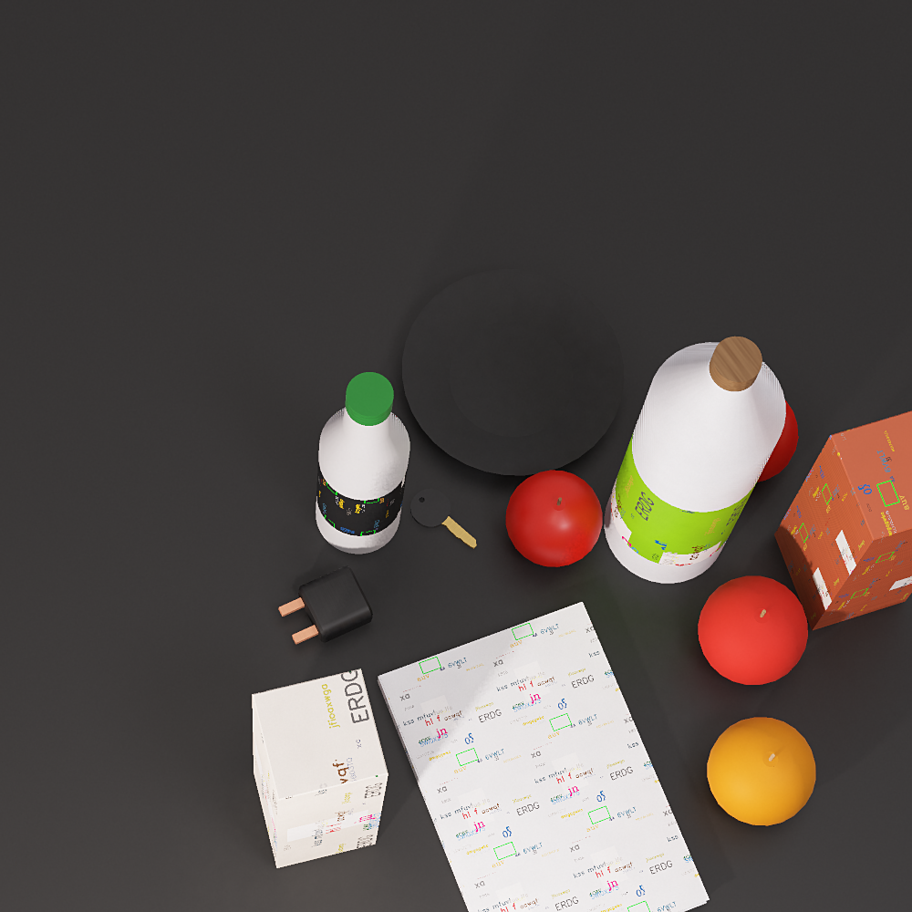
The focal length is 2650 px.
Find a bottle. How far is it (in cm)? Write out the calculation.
Location: (693, 459)
Edge pixels: (632, 435), (757, 481)
Size in the image = sqrt((757 - 632)^2 + (481 - 435)^2) = 133 px
True size ≈ 8.6 cm
Distance = focal length * true size / size in the image = 2650 * 8.6 / 133 = 171.4 cm
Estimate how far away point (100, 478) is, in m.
1.874
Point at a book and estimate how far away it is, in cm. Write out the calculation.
Location: (540, 774)
Edge pixels: (436, 831), (644, 748)
Size in the image = sqrt((644 - 436)^2 + (831 - 748)^2) = 224 px
True size ≈ 15.4 cm
Distance = focal length * true size / size in the image = 2650 * 15.4 / 224 = 182.2 cm
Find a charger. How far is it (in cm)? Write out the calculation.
Location: (331, 606)
Edge pixels: (312, 581), (337, 636)
Size in the image = sqrt((337 - 312)^2 + (636 - 581)^2) = 60 px
True size ≈ 4.2 cm
Distance = focal length * true size / size in the image = 2650 * 4.2 / 60 = 185.5 cm
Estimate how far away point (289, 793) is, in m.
1.596
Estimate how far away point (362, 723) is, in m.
1.614
